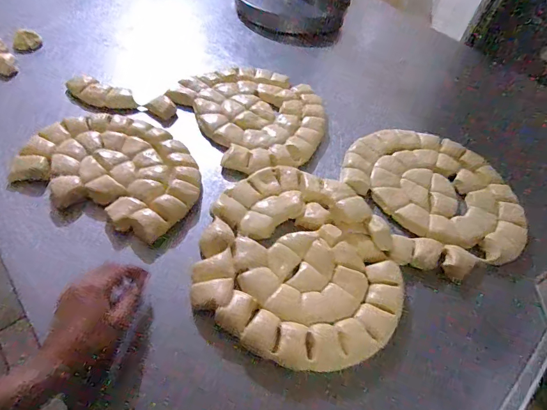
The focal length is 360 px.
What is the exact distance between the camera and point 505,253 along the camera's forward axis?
53.9 centimetres

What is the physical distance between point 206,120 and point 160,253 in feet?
0.899

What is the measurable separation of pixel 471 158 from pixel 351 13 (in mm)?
659

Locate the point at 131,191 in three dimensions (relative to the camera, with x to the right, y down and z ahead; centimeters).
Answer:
(-20.6, -2.0, 52.9)

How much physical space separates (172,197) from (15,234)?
0.702 ft

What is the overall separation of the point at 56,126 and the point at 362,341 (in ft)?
1.839

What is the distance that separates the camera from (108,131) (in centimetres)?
59.6

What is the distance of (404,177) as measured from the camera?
2.049 feet

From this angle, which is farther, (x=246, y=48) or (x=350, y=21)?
(x=350, y=21)

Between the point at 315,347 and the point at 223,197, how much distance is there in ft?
0.802

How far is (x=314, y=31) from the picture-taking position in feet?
3.632

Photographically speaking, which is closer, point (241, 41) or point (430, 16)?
point (241, 41)

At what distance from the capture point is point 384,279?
1.594 feet

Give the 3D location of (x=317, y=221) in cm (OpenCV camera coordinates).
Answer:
(6.6, 2.4, 54.1)

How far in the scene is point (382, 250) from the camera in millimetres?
517

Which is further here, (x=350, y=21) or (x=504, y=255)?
(x=350, y=21)

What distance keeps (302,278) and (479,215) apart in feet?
1.076

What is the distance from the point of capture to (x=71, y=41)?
90.8cm

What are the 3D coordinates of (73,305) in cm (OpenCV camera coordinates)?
(-19.3, 9.7, 35.2)

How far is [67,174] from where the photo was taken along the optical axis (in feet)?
1.750

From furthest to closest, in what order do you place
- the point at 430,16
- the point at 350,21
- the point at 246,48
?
1. the point at 430,16
2. the point at 350,21
3. the point at 246,48

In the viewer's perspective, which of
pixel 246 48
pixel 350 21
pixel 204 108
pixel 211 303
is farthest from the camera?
pixel 350 21

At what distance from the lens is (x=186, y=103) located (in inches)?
28.03
